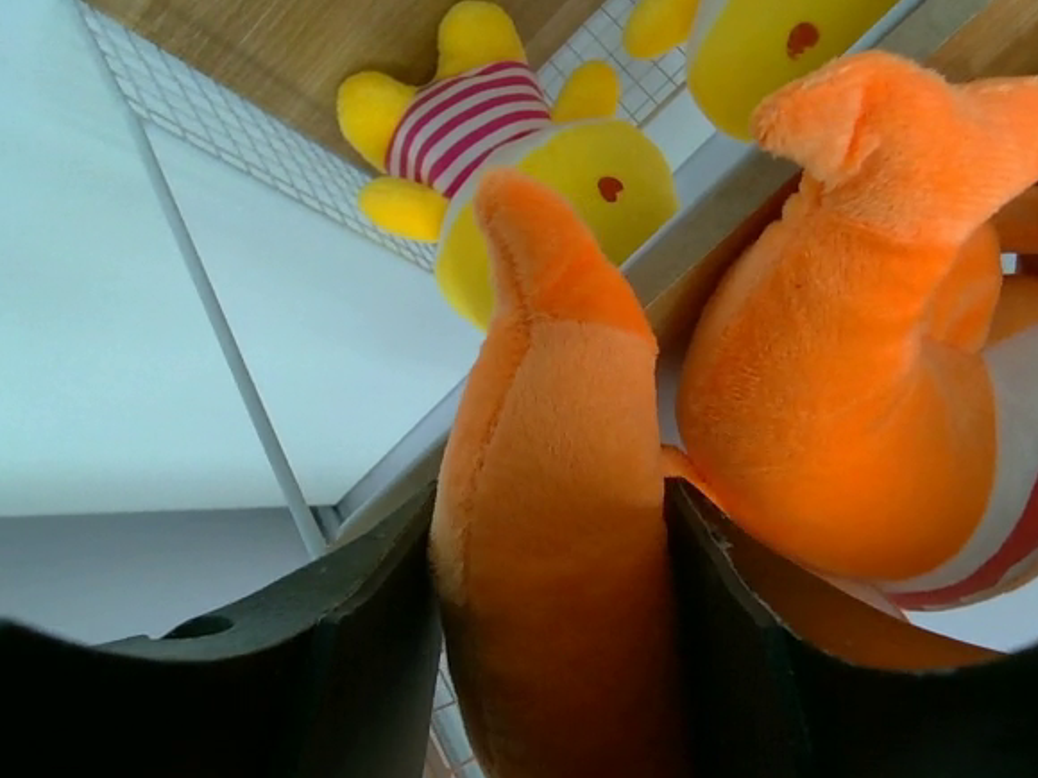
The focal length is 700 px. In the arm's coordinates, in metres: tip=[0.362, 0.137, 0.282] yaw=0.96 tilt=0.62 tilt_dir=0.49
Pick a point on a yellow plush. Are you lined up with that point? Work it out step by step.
Yellow plush: at (757, 29)
Where the gripper would land, going straight down: above the image
Offset right in the image ≈ 0.158 m
Offset up in the image ≈ -0.026 m
Image right, in the arm's axes = (cos(yaw), sin(yaw)) = (cos(0.96), sin(0.96)) = (0.574, 0.819)
Image up, in the arm's axes = (-sin(yaw), cos(yaw)) = (-0.819, 0.574)
Move = offset right · image right + offset up · image up = 0.158 · (0.574, 0.819) + (-0.026) · (-0.819, 0.574) = (0.112, 0.114) m
New position = tip + move = (0.362, 0.137) + (0.112, 0.114) = (0.474, 0.251) m
Length of the move = √(0.112² + 0.114²) = 0.160 m
Lined up (within 0.02 m)? 0.160 ≥ 0.02, so no
